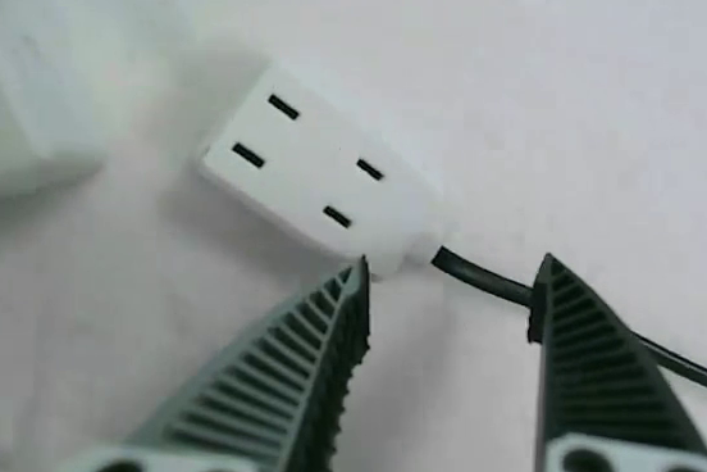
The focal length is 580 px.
Query: What's the distance to the counter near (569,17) from the camera position? Use centimeters. Leave out the unit.
Result: 16.0
Query: Check whether the width of the outlet socket is under 6.5 centimetres.
Result: Yep.
Query: Roughly how long would you say the outlet socket is? Use centimeters. Leave out the unit.
Result: 6.1
Query: camera to the outlet socket distance pls
Use centimeters. Leave out the unit.
Result: 13.2
Query: dist the counter to the outlet socket near (319,171)? Use centimeters. Leave out the unit.
Result: 8.2
